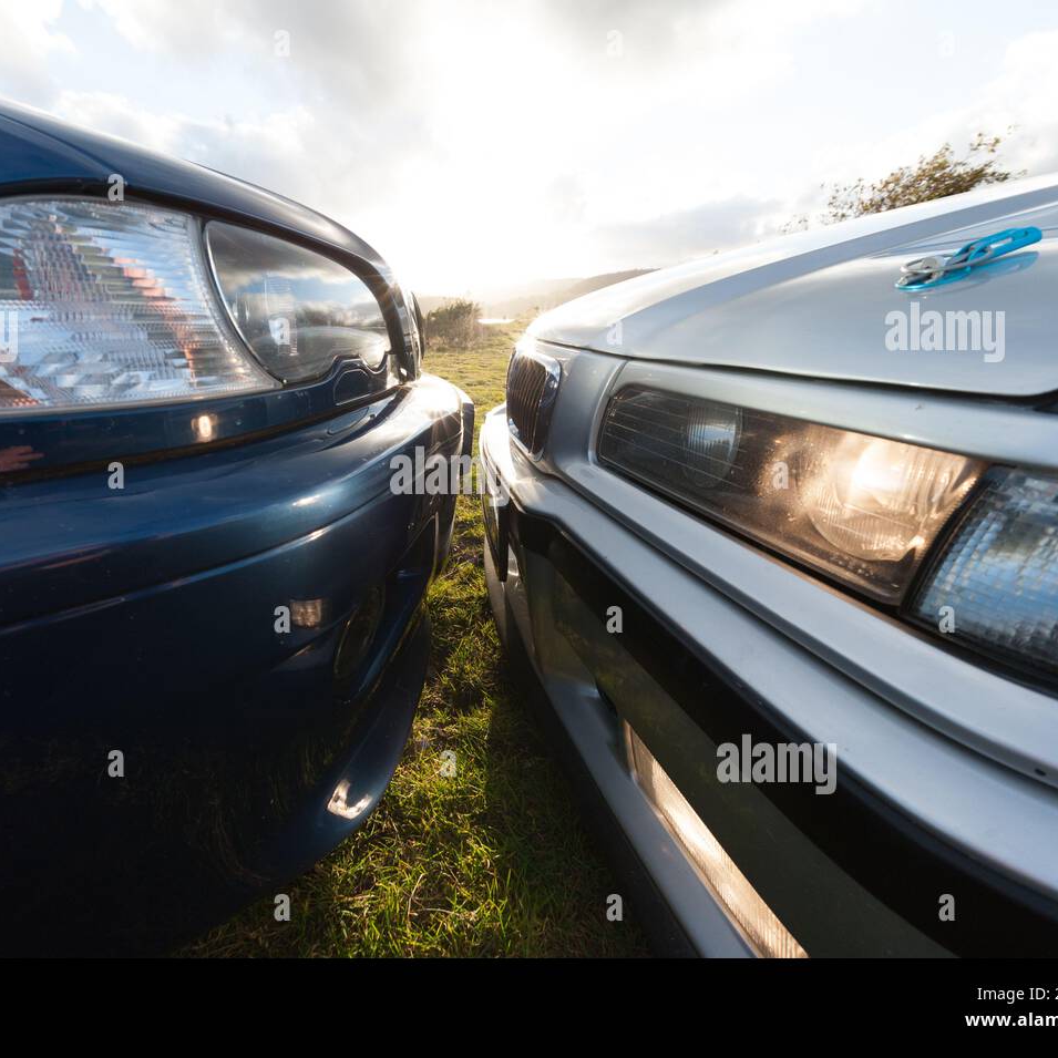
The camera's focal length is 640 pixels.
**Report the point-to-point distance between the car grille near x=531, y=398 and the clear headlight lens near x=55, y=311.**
~0.576 metres

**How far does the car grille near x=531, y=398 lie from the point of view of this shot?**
Around 0.874 metres.

